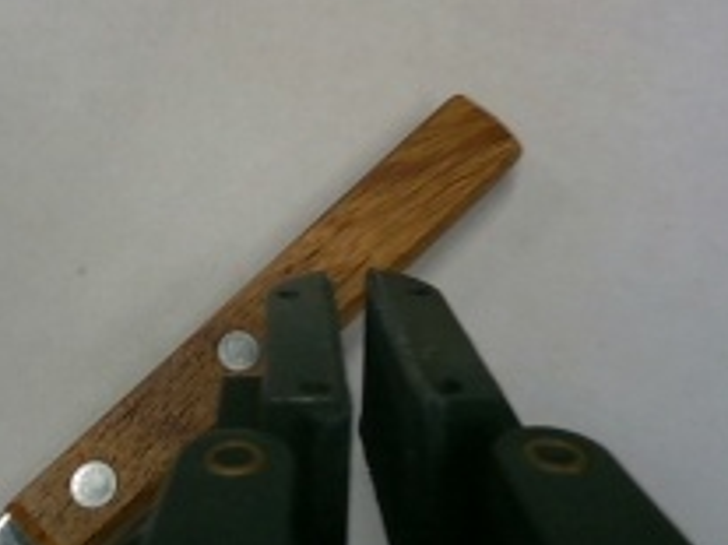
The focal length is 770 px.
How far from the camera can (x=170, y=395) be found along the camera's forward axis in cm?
9.3

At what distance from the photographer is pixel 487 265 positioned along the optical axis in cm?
13.4

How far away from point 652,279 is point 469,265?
0.033m

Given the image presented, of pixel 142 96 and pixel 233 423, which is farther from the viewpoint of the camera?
pixel 142 96

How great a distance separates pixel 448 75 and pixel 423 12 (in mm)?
15

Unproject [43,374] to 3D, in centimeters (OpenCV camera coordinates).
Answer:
(-4.9, 1.6, 11.3)

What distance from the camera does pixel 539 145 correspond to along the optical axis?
0.476ft

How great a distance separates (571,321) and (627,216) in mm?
24

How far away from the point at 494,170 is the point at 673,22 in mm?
61

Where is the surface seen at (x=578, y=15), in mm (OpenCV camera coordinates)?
(42, -51, 158)

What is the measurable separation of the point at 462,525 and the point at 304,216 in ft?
0.225

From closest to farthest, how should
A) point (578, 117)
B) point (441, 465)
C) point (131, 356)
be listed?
1. point (441, 465)
2. point (131, 356)
3. point (578, 117)

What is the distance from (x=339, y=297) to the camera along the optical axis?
4.03 inches

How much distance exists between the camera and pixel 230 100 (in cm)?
13.6

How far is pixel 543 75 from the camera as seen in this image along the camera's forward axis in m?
0.151

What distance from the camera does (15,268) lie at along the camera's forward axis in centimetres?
11.8

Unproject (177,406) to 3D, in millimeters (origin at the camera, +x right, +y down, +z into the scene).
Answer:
(-23, 17, 93)

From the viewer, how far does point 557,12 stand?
0.157 metres

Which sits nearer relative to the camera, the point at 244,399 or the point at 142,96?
the point at 244,399

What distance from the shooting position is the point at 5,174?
12.3cm

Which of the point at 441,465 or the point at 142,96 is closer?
the point at 441,465

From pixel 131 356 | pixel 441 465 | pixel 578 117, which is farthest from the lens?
pixel 578 117

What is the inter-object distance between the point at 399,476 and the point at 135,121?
0.270ft
